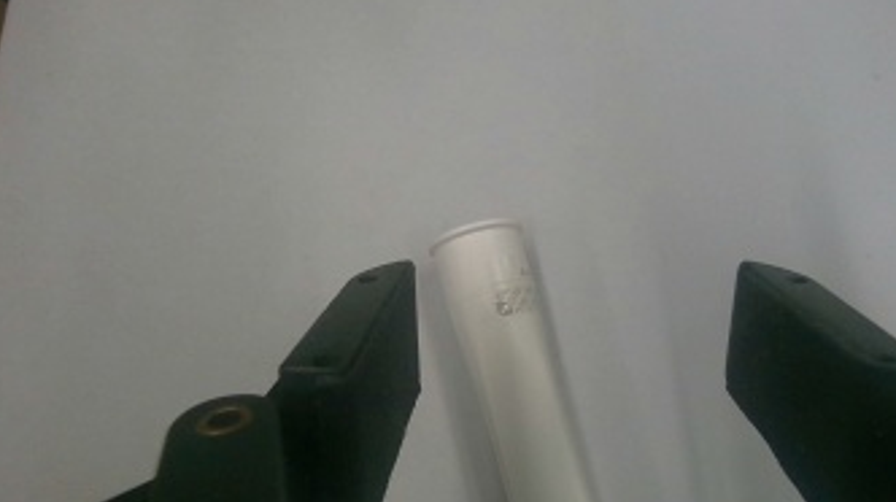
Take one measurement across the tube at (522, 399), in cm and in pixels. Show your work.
True size ≈ 2.2 cm
Edge pixels: (480, 411), (566, 388)
Size in pixels = √((566 - 480)² + (411 - 388)²) = 89 px
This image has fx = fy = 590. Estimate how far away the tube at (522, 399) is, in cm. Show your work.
Distance from the camera = focal length × true size / size in pixels = 590 × 2.2 / 89 = 14.6 cm
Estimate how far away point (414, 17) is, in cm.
19.6
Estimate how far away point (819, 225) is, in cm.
18.7
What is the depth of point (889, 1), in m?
0.21
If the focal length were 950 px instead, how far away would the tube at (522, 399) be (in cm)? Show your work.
Distance from the camera = focal length × true size / size in pixels = 950 × 2.2 / 89 = 23.5 cm
